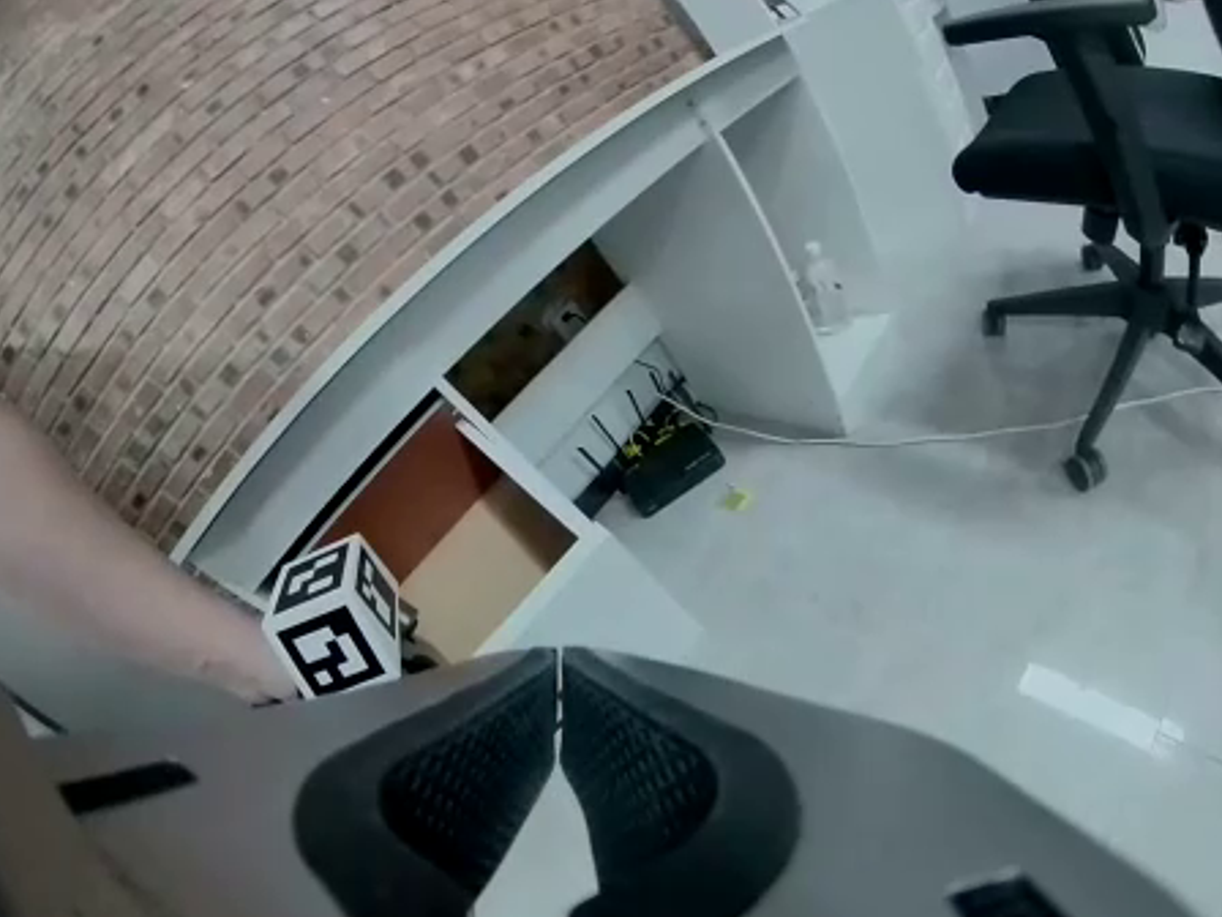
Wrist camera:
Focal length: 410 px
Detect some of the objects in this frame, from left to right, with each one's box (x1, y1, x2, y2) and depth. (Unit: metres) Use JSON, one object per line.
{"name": "white marker cube", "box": [265, 535, 401, 699], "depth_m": 0.214}
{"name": "white shelf", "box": [494, 287, 660, 464], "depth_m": 0.985}
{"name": "clear plastic bottle", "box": [802, 240, 848, 333], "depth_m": 0.810}

